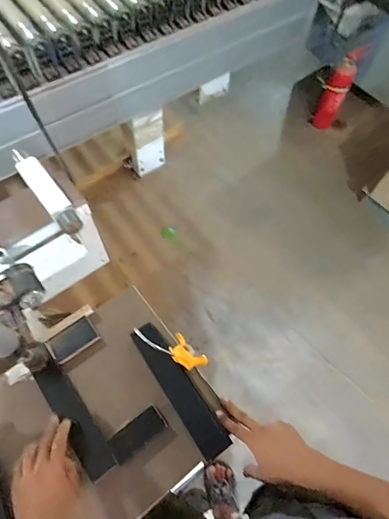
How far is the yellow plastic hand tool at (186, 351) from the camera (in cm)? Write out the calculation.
Edges: (176, 335), (208, 363)
Physical size across the view ≈ 9.1 cm
Apparent size = √((208 − 176)² + (363 − 335)²) = 43 px
Focal length ≈ 350 px
Distance from the camera = focal length × physical size / apparent size = 350 × 9.1 / 43 = 74.1 cm
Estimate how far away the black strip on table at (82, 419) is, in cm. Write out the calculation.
Edges: (46, 366), (105, 472)
Physical size across the view ≈ 24.4 cm
Apparent size = √((105 − 46)² + (472 − 366)²) = 121 px
Distance from the camera = focal length × physical size / apparent size = 350 × 24.4 / 121 = 70.6 cm
